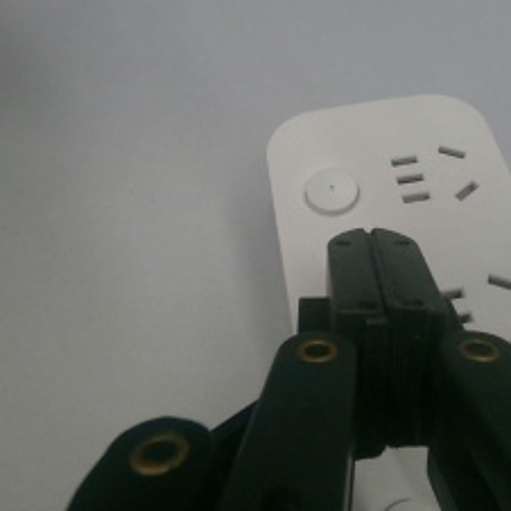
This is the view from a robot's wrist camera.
Looking at this image, is the round button @ (331, 186) too wide for a gripper whose fingers open to 0.03 m? No.
Given the location of the round button @ (331, 186), what camera-frame translation (left/right, up/down, forward/back) would bring the long white plastic power strip @ (392, 166) to it? 0.018 m to the left, 0.006 m down, 0.005 m back.
